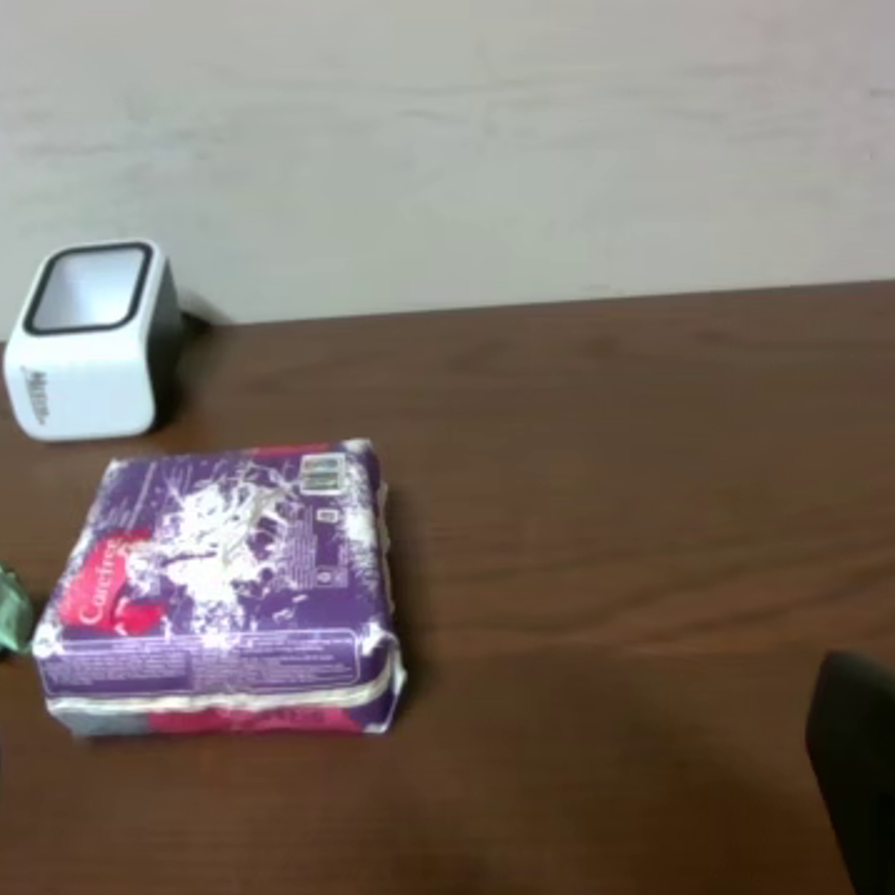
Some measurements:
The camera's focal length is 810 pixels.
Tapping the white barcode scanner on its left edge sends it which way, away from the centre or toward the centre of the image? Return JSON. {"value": "toward the centre"}
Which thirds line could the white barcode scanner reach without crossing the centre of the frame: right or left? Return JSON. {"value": "left"}
